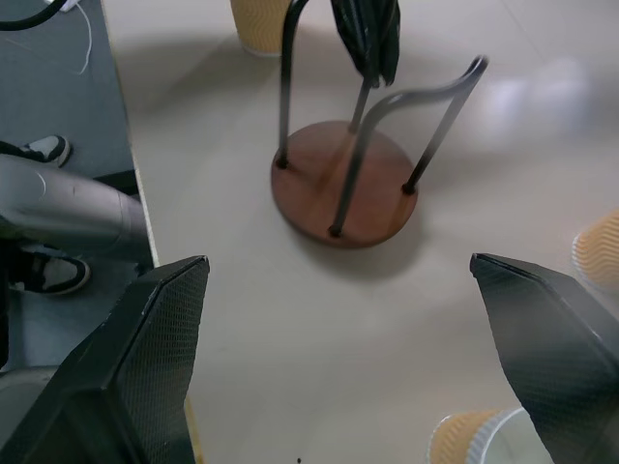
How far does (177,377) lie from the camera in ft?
0.254

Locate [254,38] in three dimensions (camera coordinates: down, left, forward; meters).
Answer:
(-0.172, 0.044, 0.333)

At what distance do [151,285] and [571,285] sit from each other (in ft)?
0.272

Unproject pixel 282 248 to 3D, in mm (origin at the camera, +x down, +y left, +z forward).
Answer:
(12, 16, 283)

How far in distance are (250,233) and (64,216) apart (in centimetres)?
23.3

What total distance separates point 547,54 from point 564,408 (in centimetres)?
44.2

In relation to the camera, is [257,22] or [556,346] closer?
[556,346]

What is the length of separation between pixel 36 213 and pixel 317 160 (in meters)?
0.284

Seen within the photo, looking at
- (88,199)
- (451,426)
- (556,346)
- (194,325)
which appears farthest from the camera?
(88,199)

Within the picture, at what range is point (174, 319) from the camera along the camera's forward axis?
78 millimetres

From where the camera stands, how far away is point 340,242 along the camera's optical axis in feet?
0.897

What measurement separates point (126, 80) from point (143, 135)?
64 millimetres

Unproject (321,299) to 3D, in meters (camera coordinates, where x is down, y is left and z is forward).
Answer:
(0.047, -0.012, 0.273)

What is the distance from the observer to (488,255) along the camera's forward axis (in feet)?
0.322

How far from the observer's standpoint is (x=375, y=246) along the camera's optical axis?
0.954 ft

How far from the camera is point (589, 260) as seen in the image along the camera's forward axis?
0.290 m

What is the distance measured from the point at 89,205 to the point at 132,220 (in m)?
0.056

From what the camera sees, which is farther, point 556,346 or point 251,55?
point 251,55

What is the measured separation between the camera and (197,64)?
1.135 ft

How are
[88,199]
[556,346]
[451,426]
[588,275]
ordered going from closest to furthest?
1. [556,346]
2. [451,426]
3. [588,275]
4. [88,199]

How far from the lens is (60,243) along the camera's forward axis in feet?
1.333

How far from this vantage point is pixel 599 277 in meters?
0.291

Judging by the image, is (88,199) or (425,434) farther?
(88,199)
